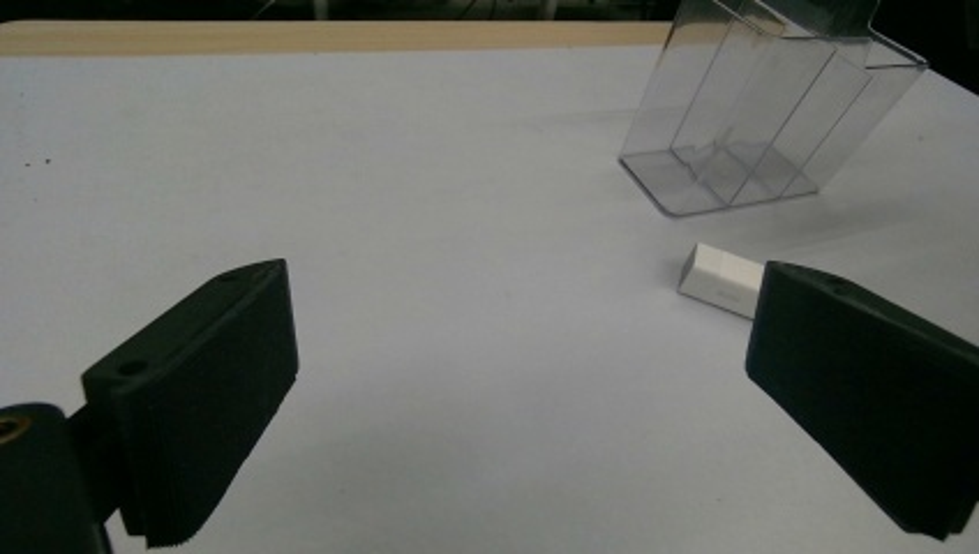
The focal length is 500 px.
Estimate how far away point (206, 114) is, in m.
0.28
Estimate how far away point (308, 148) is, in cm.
27.2
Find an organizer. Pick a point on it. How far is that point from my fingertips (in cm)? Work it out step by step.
Where the fingertips would meet: pixel (534, 286), depth ≈ 11.2 cm
Organizer: pixel (779, 77), depth ≈ 22.9 cm
Ahead = object depth - fingertip depth = 22.9 - 11.2 = 11.7 cm
Right of the fingertips ≈ 12.3 cm
Down from the fingertips ≈ -9.4 cm
Total distance = √(ahead² + right² + down²) = √(11.7² + 12.3² + (-9.4)²) = 19.4 cm
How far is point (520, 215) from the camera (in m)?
0.26
